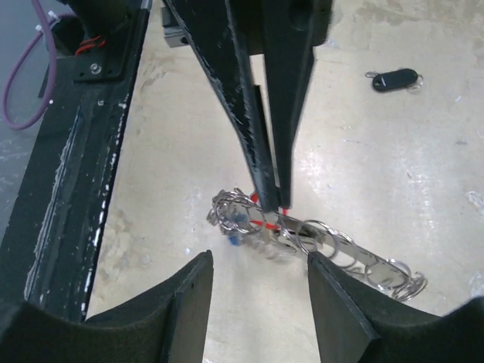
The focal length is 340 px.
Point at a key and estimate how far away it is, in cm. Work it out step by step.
Position in the image: (402, 79)
Endpoints: (372, 82), (421, 77)
Span in pixels = √((421 - 372)² + (82 - 77)²) = 49 px
Actual span ≈ 5.3 cm
Depth = focal length · actual span / span in pixels = 340 · 5.3 / 49 = 36.8 cm
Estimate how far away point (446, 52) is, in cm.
37.5
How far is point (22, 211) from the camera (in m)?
0.372
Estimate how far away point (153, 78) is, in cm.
42.9
